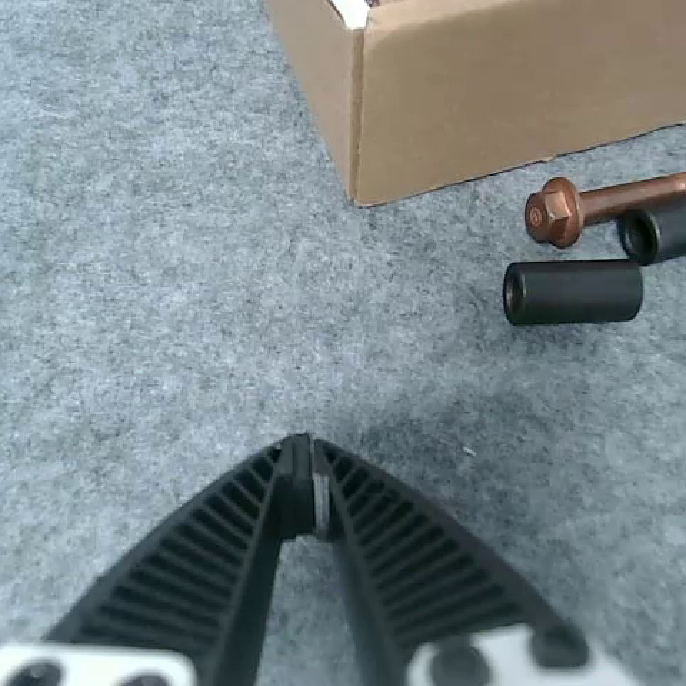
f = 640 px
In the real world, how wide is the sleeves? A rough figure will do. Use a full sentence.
The width of the sleeves is 17 mm.
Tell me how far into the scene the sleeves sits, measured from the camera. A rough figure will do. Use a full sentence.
Judging by eye, the sleeves are 177 mm from the camera.
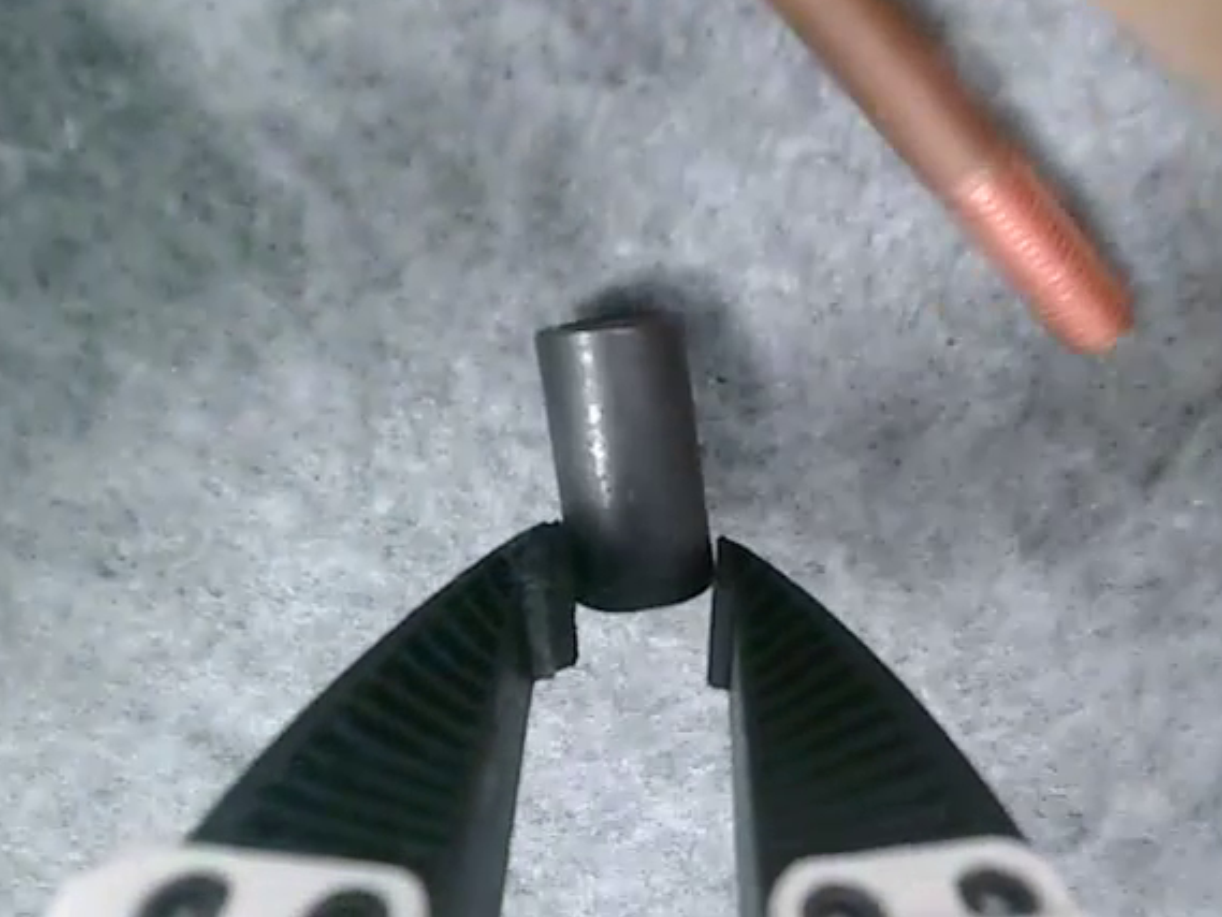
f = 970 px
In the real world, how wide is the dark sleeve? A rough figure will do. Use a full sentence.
The width of the dark sleeve is 17 mm.
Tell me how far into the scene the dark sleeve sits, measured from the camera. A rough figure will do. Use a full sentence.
Judging by eye, the dark sleeve is 109 mm from the camera.
